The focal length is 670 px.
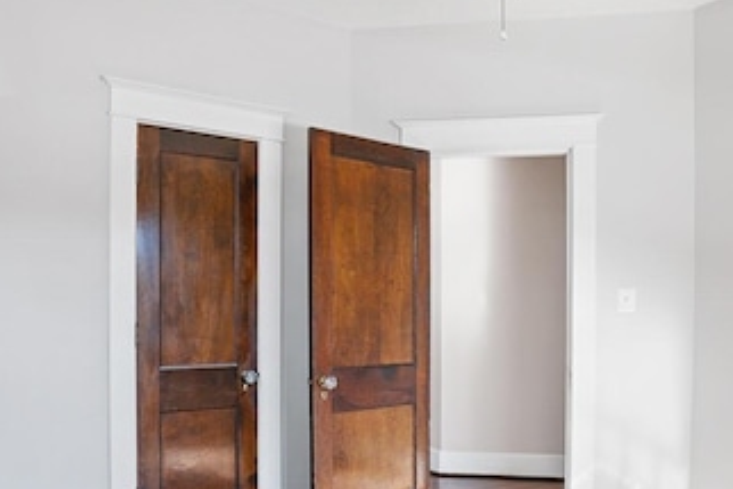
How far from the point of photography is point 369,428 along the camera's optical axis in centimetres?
354

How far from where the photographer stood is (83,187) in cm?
317

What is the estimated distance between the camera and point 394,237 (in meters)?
3.73

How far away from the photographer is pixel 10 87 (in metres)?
3.04

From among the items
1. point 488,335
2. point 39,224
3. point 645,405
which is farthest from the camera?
point 488,335

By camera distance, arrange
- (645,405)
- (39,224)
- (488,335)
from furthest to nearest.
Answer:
(488,335) → (645,405) → (39,224)

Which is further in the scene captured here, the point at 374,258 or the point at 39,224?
the point at 374,258

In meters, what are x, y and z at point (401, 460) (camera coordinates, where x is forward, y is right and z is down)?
(3.64, 0.20, 1.22)

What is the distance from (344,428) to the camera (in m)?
3.43

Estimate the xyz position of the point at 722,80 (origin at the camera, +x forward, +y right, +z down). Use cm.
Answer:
(366, 186, -83)

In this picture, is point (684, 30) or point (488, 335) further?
point (488, 335)

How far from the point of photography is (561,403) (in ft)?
16.7

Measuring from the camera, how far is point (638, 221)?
3.74m

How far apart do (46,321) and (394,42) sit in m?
2.46

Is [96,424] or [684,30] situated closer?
[96,424]

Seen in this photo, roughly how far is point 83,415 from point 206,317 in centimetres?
77

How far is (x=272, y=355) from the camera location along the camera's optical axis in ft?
11.8

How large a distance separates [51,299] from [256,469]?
1362mm

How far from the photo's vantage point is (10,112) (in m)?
3.03

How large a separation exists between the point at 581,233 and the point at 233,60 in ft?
6.88

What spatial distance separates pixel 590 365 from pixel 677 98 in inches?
59.6

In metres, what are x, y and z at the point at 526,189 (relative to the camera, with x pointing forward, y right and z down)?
(5.40, 1.26, -0.40)

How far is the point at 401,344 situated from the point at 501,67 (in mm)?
1672
